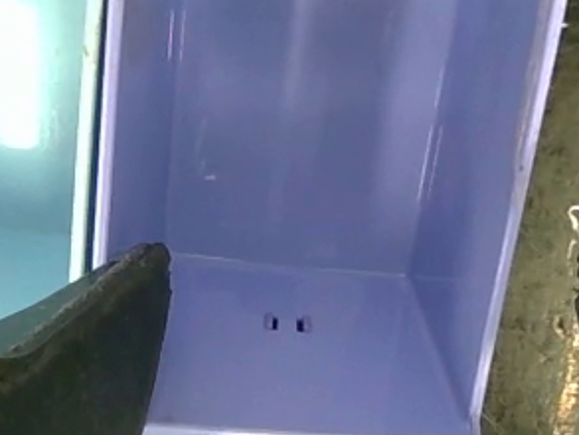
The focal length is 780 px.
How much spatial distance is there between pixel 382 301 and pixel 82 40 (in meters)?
0.10

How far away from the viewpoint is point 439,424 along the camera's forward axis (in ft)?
0.49

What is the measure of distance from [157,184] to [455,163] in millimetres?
70

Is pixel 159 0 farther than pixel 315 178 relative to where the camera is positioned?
No

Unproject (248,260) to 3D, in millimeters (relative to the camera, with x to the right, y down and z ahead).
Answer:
(-11, 11, 211)

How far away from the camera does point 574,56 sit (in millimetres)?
195

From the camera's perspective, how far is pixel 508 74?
14.2 cm

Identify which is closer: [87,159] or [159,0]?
[87,159]

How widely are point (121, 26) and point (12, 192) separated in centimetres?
9.5

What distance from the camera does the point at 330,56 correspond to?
19.3 centimetres

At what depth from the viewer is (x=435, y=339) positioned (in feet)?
0.58

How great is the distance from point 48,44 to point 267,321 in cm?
8.6

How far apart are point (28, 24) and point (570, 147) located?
0.468 feet

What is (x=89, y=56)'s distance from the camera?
0.415 feet

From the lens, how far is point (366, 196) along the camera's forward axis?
20.5 centimetres

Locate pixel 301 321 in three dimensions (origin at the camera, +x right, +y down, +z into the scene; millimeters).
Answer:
(3, 24, 185)

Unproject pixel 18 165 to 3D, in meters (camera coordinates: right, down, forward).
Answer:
(-0.068, -0.014, 0.205)

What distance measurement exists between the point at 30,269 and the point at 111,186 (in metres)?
0.07

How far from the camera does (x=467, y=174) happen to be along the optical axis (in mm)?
165

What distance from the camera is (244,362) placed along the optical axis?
165 mm

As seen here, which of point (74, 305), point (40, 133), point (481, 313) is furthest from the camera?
point (40, 133)

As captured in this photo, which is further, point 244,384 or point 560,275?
point 560,275

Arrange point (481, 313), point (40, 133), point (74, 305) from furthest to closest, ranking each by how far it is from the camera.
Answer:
1. point (40, 133)
2. point (481, 313)
3. point (74, 305)
